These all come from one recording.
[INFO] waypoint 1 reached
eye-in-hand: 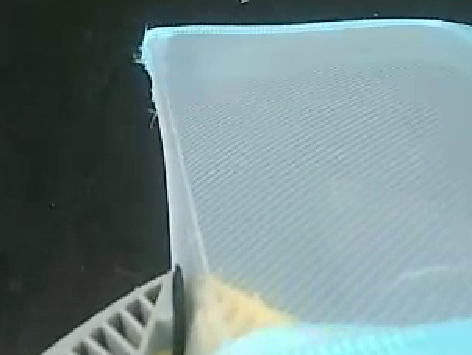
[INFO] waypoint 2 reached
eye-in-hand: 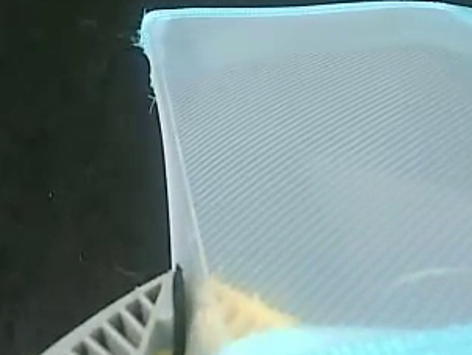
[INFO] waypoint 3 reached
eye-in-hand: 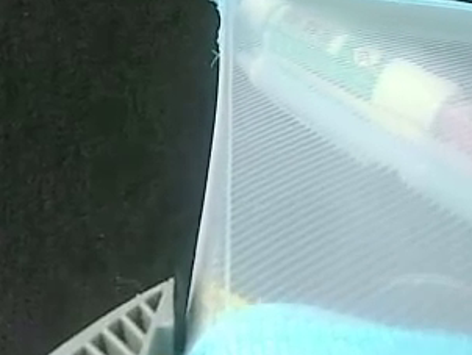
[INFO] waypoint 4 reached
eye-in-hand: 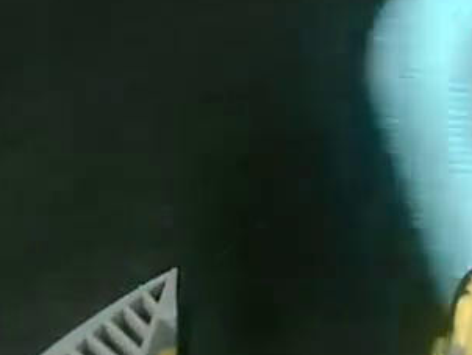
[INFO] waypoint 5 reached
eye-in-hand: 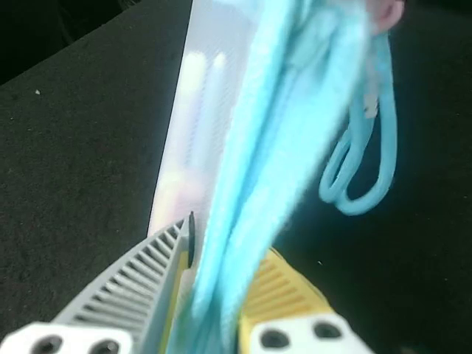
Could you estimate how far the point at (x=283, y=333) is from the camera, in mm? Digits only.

75

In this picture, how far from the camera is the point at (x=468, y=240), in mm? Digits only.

211

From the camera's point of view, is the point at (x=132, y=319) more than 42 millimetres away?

yes

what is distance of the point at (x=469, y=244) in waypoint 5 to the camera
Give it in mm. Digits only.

209

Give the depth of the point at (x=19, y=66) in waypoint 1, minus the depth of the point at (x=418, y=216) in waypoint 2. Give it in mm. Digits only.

76

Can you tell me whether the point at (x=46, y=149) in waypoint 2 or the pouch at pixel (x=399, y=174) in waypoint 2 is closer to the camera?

pouch at pixel (x=399, y=174) in waypoint 2

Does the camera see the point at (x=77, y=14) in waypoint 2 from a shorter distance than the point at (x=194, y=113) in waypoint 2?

no

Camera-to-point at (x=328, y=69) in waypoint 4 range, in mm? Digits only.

139

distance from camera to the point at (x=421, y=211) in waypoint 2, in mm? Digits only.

224

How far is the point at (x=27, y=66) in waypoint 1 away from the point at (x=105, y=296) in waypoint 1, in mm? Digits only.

105

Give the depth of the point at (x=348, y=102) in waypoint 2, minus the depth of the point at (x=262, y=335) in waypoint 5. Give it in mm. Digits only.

176

